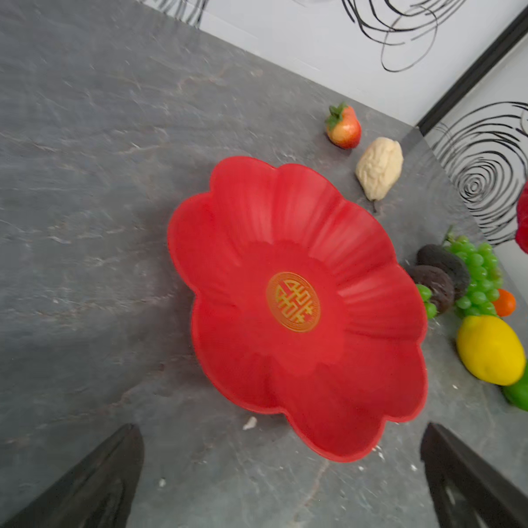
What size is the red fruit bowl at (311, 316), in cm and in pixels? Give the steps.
Physical size: about 23.8 cm
Edge pixels: (185, 200), (416, 415)
Apparent size = sqrt((416 - 185)^2 + (415 - 200)^2) = 316 px
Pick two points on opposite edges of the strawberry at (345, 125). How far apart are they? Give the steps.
Physical size: about 5.2 cm
Edge pixels: (326, 131), (359, 122)
Apparent size = sqrt((359 - 326)^2 + (131 - 122)^2) = 34 px
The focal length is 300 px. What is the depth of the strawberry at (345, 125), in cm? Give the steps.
Depth = focal length * physical size / apparent size = 300 * 5.2 / 34 = 45.9 cm
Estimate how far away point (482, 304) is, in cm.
42.5
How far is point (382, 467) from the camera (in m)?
0.256
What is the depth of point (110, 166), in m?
0.261
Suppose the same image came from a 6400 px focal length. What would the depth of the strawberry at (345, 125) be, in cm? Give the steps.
Depth = focal length * physical size / apparent size = 6400 * 5.2 / 34 = 978.8 cm
